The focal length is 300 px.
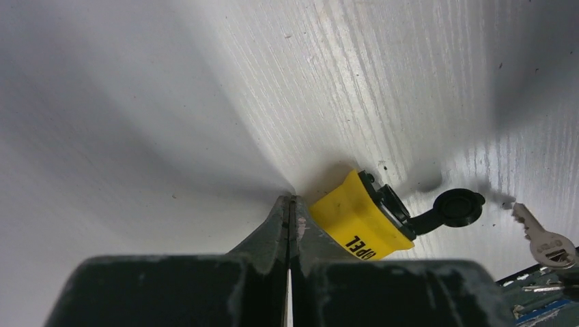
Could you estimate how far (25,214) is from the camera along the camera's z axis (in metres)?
0.13

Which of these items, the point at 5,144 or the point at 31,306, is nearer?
the point at 5,144

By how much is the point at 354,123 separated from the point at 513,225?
0.14 metres

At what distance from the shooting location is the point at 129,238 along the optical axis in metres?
0.15

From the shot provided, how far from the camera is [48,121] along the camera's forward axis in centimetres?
11.4

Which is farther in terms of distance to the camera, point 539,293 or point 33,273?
point 539,293

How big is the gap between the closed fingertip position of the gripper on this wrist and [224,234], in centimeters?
4.0

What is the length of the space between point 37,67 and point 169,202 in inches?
2.83

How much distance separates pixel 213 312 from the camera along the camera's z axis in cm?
3.0

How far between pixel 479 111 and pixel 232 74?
0.395ft

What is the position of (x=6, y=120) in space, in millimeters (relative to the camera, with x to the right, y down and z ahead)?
(-109, -17, 111)

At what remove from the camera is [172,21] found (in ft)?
0.34

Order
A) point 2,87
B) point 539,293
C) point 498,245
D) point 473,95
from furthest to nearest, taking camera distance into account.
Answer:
point 539,293, point 498,245, point 473,95, point 2,87

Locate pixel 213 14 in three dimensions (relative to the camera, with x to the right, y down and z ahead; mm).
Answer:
(-29, -54, 106)

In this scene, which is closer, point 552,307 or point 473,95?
point 473,95

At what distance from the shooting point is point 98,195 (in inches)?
5.22

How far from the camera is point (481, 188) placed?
0.17 meters

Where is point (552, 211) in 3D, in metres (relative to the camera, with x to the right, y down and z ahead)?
(0.170, 0.031, 0.193)

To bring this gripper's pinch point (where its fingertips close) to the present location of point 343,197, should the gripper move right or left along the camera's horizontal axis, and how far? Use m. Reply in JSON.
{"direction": "right", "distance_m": 0.024}

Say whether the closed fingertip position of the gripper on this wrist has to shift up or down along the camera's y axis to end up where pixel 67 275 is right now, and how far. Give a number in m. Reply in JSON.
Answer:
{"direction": "down", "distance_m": 0.039}

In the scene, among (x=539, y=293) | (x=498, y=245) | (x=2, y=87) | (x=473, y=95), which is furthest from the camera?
(x=539, y=293)

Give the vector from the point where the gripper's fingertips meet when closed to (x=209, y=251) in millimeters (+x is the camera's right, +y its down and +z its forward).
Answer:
(-44, 29, 11)

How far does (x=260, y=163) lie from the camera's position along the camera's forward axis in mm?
139

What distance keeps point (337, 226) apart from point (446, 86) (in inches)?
3.22

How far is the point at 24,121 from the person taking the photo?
11.2 centimetres

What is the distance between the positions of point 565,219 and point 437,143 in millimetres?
131

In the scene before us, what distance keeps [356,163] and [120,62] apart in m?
0.11
